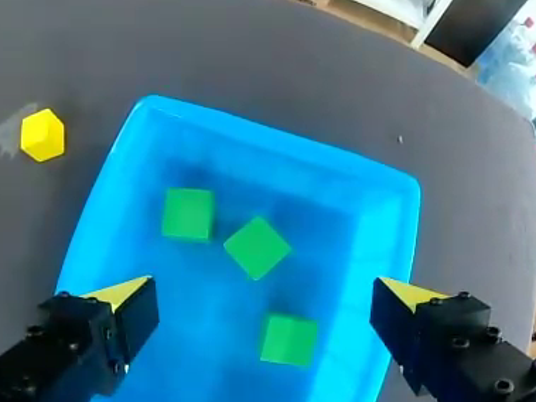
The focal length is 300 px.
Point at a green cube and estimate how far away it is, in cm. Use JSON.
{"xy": [258, 247], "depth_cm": 16.8}
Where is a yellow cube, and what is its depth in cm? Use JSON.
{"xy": [41, 129], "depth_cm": 18.3}
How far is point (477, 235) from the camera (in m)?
0.228
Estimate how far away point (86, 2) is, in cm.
27.1
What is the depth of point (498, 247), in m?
0.227
